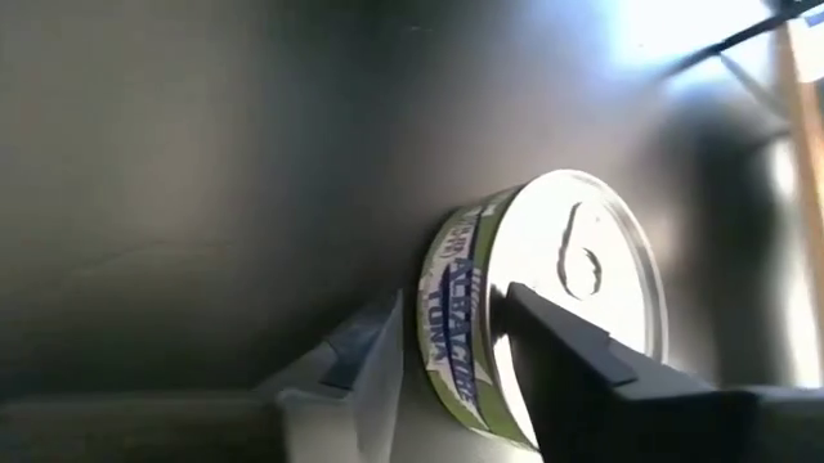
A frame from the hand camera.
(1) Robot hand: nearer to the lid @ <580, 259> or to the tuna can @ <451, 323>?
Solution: tuna can
